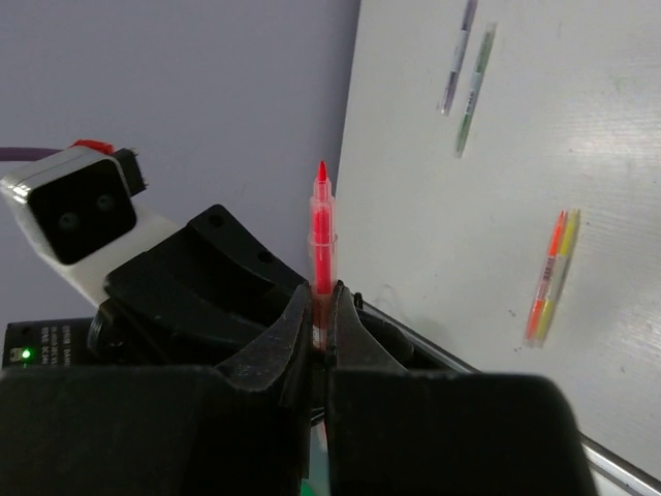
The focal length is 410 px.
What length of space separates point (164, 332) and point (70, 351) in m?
0.089

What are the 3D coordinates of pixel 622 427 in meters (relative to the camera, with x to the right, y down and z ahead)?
(0.254, 0.163, 0.360)

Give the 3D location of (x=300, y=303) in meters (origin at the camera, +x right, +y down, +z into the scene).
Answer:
(-0.012, 0.017, 0.123)

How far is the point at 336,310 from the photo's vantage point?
0.117 meters

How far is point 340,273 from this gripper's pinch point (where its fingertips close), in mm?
589

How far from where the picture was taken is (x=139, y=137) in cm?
59.5

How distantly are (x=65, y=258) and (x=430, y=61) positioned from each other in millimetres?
512

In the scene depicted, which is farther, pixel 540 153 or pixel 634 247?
pixel 540 153

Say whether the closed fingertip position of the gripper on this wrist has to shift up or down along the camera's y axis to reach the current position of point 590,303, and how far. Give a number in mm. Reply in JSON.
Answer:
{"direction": "down", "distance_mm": 36}

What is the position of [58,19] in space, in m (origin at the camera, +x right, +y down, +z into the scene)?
(-0.359, -0.290, 0.514)

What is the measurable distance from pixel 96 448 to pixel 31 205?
172 millimetres

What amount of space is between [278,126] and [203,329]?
23.20 inches

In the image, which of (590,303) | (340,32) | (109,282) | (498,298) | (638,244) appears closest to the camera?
(109,282)

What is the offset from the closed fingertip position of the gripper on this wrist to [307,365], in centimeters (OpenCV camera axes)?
(-0.1, 0.7, -6.1)

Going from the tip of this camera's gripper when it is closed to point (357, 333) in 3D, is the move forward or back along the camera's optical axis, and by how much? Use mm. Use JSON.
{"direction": "back", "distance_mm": 51}

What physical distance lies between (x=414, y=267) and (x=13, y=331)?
0.461 metres

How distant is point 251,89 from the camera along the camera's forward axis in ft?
2.167

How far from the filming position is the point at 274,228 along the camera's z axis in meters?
0.743

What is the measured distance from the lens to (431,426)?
3.1 centimetres

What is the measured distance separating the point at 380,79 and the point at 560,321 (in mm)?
440

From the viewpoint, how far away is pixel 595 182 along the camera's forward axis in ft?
1.237

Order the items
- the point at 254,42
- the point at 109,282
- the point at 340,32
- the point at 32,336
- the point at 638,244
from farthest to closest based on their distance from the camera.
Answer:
the point at 340,32, the point at 254,42, the point at 638,244, the point at 32,336, the point at 109,282

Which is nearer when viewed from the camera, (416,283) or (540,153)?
(540,153)

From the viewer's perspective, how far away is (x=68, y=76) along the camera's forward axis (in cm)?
53.3

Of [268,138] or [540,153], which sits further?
[268,138]

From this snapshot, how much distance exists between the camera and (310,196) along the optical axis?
0.765 m

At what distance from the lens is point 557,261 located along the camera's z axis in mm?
403
